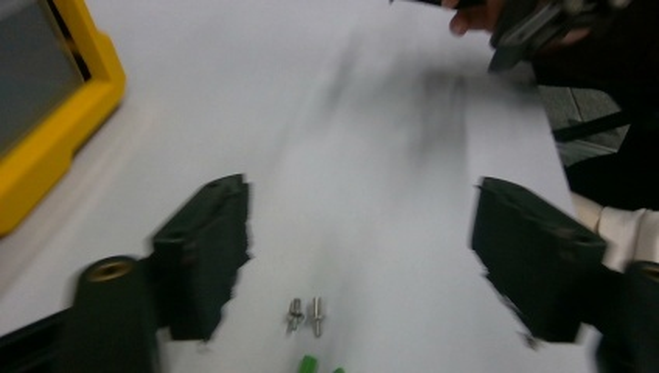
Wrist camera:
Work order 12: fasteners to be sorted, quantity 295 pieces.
From this vantage point, how far off is the spot at pixel (519, 275)? Answer: 7.9cm
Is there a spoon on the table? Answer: No, there isn't.
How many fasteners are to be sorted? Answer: The work order lists 295 pieces to be sorted.
Let me know the depth of the screws seen at (317, 316). Answer: 17.8cm
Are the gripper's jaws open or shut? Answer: The gripper's jaws are open.
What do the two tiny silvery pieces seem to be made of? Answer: Shiny metal
